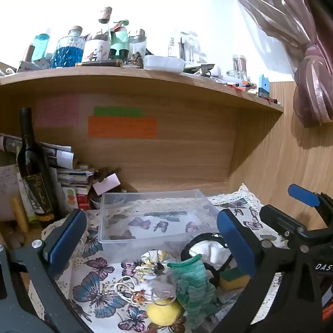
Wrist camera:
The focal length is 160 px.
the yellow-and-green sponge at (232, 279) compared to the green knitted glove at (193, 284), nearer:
The green knitted glove
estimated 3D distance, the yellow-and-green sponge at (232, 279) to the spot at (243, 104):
41.8 cm
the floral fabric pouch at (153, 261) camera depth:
22.0 cm
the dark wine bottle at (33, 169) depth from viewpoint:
22.2 cm
